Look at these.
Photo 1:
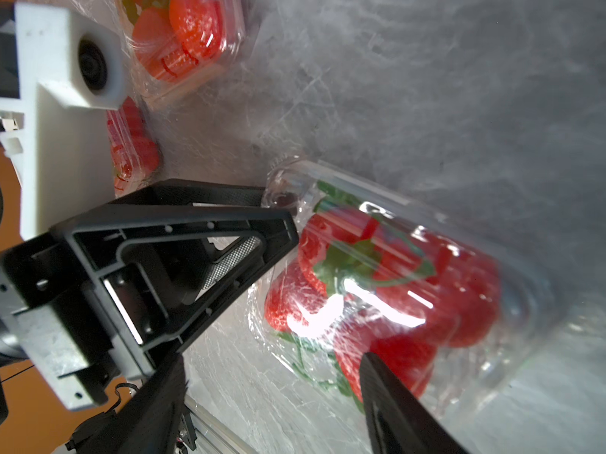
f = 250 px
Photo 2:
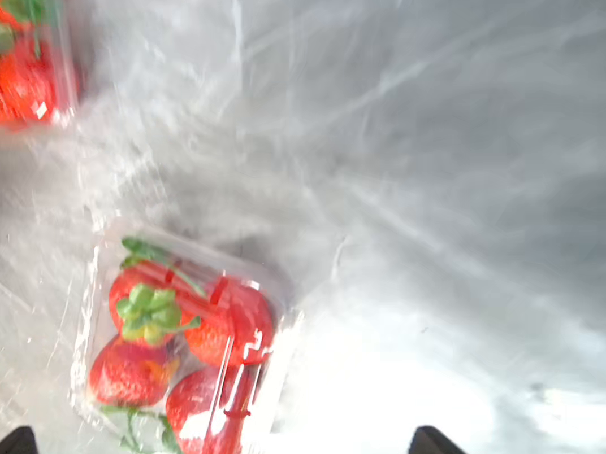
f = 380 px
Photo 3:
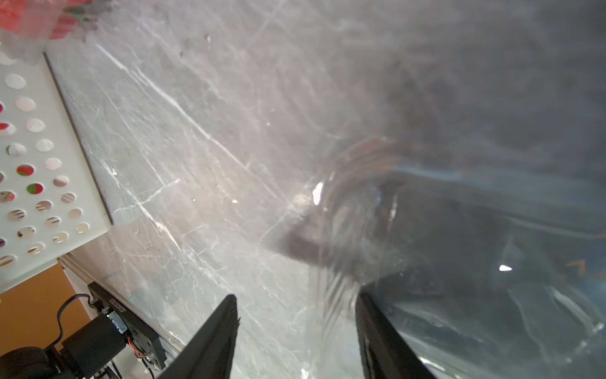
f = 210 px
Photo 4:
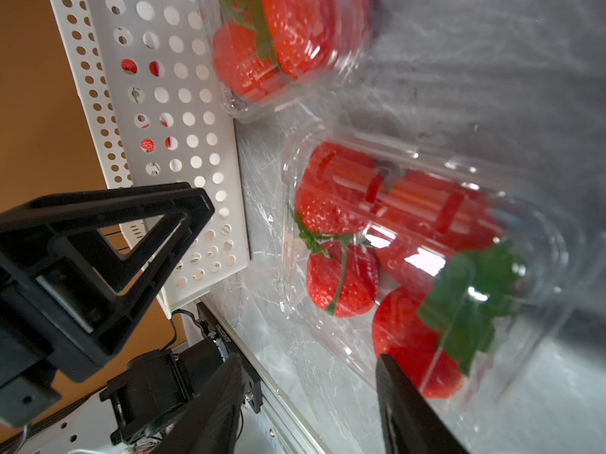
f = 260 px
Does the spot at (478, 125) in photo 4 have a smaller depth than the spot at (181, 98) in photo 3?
Yes
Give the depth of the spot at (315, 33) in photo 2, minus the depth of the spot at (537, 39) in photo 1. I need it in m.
0.07
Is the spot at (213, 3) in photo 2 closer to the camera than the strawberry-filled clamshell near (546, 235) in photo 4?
No
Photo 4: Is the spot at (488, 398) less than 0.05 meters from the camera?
No
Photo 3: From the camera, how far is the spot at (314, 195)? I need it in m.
0.09
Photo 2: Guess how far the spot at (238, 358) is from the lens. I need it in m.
0.16
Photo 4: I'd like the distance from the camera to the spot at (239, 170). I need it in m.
0.22
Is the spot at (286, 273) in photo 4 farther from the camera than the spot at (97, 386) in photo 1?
Yes
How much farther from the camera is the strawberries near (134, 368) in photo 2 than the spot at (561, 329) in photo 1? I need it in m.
0.06
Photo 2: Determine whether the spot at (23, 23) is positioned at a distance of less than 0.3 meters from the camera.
Yes
